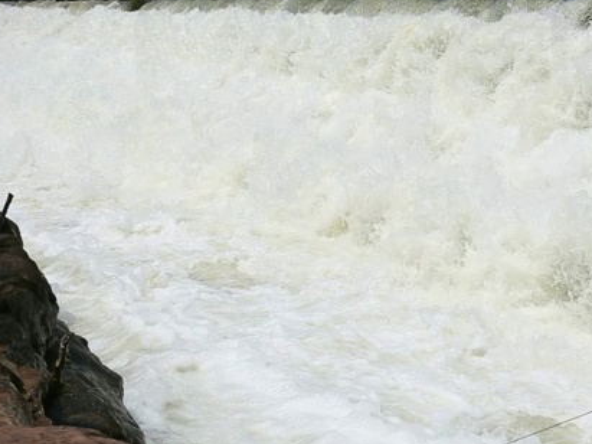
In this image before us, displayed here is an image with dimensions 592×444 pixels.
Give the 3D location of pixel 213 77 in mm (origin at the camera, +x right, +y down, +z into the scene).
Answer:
(-972, -1714, 11457)

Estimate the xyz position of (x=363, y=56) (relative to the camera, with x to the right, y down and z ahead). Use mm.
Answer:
(675, -1644, 9646)

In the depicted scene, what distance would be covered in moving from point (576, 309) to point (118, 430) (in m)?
2.84

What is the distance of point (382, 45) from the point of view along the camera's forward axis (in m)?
9.63

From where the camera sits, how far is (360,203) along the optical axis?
24.4 feet

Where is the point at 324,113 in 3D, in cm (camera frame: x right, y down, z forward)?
(28, -105, 930)

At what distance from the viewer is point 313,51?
10.4 meters

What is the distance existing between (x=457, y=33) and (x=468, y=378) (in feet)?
16.0

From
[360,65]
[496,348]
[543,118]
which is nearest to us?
[496,348]

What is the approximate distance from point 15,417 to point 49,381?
0.78 m

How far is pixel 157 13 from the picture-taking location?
48.0 ft

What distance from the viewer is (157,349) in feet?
17.6

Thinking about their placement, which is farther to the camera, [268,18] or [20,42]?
[20,42]

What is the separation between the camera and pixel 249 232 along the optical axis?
7.65 m

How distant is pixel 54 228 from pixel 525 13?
15.0ft

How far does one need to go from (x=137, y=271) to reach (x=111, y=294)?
19.2 inches

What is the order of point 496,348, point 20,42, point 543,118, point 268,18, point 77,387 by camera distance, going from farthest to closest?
point 20,42
point 268,18
point 543,118
point 496,348
point 77,387

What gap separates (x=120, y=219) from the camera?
8131 mm

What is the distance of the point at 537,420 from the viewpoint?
172 inches

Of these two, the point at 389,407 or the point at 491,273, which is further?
the point at 491,273

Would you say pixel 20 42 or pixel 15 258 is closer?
pixel 15 258

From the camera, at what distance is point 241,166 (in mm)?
9004

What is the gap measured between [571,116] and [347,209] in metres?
1.83
